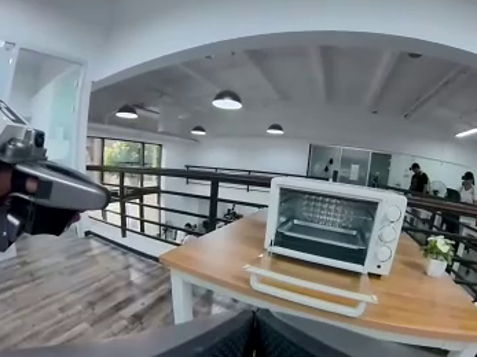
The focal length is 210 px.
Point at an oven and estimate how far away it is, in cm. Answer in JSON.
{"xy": [344, 225], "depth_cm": 85.1}
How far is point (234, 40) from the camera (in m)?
1.52
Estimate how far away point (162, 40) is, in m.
1.72
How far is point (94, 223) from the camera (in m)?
2.64
